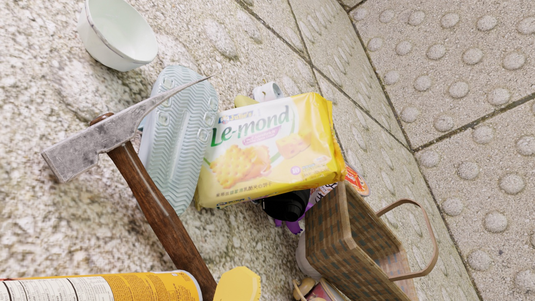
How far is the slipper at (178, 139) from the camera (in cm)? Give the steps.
Edges: (192, 69), (157, 188)
Physical size across the line of sight ~ 17.9 cm
Size in pixels = sqrt((192 - 157)**2 + (188 - 69)**2) = 124 px
Focal length ~ 380 px
Distance = focal length * physical size / size in pixels = 380 * 17.9 / 124 = 54.9 cm
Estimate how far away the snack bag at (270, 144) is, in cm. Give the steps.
Edges: (194, 194), (344, 162)
Physical size across the line of sight ~ 24.3 cm
Size in pixels = sqrt((344 - 194)**2 + (194 - 162)**2) = 153 px
Distance = focal length * physical size / size in pixels = 380 * 24.3 / 153 = 60.4 cm
